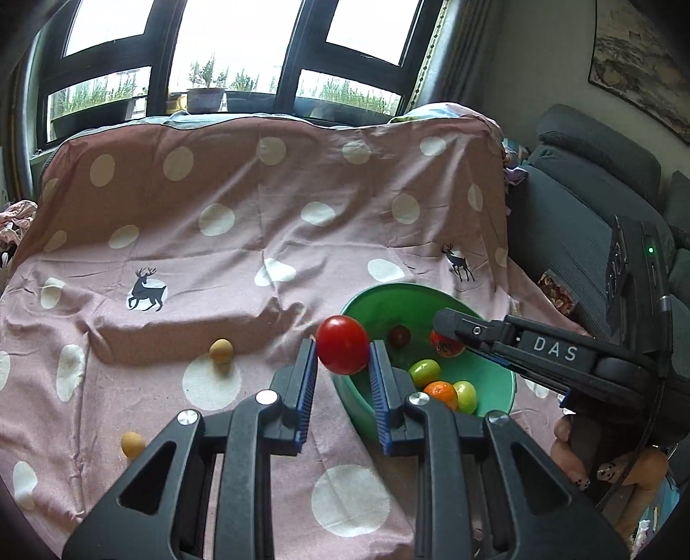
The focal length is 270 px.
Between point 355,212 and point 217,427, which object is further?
point 355,212

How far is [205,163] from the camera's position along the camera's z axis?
435 millimetres

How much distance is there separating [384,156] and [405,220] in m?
0.170

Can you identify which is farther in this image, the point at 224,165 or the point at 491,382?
the point at 224,165

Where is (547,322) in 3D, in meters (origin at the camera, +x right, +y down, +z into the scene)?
(0.493, 0.098, 0.503)

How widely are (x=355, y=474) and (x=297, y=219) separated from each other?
426 mm

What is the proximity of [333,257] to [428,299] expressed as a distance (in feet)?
0.629

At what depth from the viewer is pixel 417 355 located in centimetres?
32.5

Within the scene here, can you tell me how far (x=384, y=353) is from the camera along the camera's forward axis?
109 mm

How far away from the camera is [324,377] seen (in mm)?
244

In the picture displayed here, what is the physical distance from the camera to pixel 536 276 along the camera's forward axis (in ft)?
1.835

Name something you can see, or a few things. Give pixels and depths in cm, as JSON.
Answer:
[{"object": "green bowl", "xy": [496, 379], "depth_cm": 25.5}, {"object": "red tomato", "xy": [343, 345], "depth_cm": 11.3}]

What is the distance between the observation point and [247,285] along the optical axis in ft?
1.139

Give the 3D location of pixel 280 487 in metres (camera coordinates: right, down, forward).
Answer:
(-0.057, 0.178, 0.173)

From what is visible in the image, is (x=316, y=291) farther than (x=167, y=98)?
No

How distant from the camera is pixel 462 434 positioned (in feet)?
0.215

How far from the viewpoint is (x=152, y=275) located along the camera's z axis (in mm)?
319

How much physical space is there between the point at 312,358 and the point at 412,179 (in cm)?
55.5
